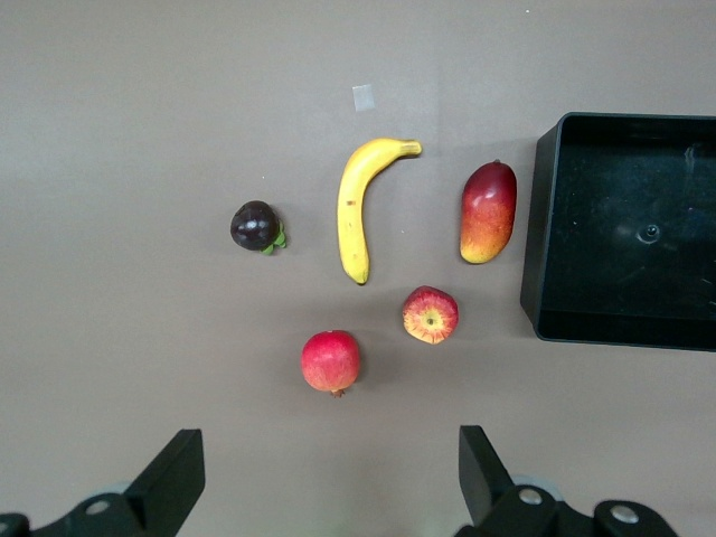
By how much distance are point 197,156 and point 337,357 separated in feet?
1.050

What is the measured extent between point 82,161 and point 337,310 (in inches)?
15.78

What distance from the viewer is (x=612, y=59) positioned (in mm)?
505

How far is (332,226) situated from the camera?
57.1cm

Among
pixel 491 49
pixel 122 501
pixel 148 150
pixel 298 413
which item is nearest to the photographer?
pixel 122 501

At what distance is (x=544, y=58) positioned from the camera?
1.676 feet

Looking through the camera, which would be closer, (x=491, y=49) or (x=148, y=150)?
(x=491, y=49)

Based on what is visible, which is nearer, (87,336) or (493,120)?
(493,120)

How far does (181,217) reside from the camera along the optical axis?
1.922ft

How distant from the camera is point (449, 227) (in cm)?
55.9

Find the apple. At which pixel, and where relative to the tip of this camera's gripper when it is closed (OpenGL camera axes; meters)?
(431, 316), offset (0.093, 0.011, -0.353)

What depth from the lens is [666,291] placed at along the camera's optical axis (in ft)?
1.796

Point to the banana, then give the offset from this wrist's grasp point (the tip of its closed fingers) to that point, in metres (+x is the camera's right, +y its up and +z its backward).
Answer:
(356, 207), offset (0.004, 0.142, -0.364)

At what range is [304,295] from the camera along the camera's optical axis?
59.2cm

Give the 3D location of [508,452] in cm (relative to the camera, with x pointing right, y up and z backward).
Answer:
(20.8, -25.3, -60.9)

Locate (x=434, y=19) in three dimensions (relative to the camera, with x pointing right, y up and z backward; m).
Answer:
(0.087, 0.302, -0.513)

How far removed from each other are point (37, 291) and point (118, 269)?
134mm

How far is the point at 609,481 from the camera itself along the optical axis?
0.604 metres

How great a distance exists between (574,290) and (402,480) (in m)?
0.363

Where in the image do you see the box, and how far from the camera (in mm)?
(542, 223), 478 mm
